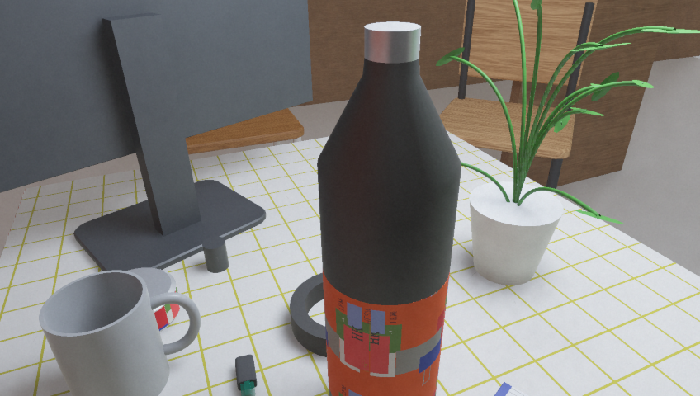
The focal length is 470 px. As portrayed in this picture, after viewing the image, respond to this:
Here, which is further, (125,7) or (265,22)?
(265,22)

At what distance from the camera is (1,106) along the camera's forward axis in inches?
18.53

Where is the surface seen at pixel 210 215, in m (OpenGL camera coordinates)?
(-0.198, -0.025, -0.666)

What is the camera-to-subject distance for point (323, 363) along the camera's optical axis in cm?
44.6

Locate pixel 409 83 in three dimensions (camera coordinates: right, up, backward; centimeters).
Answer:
(3.2, 6.1, -25.2)

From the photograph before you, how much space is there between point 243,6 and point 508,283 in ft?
1.58

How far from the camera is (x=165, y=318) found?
1.575 feet

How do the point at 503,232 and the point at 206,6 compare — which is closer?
the point at 503,232

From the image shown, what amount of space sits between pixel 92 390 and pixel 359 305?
0.24m

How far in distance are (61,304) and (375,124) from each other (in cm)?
32.1

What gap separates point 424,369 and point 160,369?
238mm

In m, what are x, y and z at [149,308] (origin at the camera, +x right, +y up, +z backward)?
(-0.169, -0.093, -0.396)

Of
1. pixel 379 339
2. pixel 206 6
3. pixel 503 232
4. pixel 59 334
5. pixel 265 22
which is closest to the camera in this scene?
pixel 379 339

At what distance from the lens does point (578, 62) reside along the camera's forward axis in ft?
1.35

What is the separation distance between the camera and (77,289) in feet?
1.33

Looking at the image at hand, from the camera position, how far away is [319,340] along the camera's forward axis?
0.44 m

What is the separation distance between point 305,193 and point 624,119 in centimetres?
194.4

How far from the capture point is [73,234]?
0.63m

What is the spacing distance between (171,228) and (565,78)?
19.62 inches

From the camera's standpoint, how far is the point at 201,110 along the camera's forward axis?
628 mm

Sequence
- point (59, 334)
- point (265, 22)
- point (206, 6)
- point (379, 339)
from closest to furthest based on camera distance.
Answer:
point (379, 339) < point (59, 334) < point (206, 6) < point (265, 22)

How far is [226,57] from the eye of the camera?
2.056 feet
